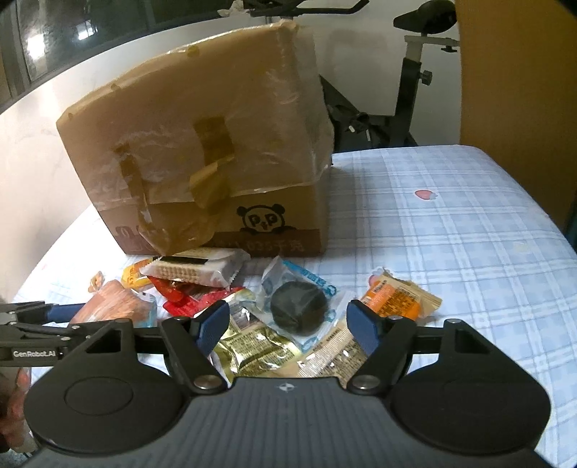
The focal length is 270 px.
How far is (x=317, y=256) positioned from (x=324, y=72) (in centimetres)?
133.6

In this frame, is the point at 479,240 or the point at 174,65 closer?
the point at 174,65

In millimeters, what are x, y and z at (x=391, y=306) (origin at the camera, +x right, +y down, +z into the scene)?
(73, 48, 174)

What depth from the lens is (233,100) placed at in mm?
175

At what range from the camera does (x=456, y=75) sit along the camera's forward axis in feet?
2.510

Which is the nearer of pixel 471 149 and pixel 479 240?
pixel 479 240

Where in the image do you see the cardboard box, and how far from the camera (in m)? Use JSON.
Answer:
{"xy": [202, 151], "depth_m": 0.209}

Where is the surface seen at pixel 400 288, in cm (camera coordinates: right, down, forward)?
(8.4, 3.7, 18.4)

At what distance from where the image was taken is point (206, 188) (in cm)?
20.0

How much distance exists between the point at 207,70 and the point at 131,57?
1.170 metres

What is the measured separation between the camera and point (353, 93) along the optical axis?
1203 mm

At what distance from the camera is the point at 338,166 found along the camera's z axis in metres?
0.418

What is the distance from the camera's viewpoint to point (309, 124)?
193mm

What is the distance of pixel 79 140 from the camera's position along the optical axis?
0.725 ft

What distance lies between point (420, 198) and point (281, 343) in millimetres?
244

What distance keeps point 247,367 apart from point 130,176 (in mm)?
217

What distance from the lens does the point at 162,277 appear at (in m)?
0.262
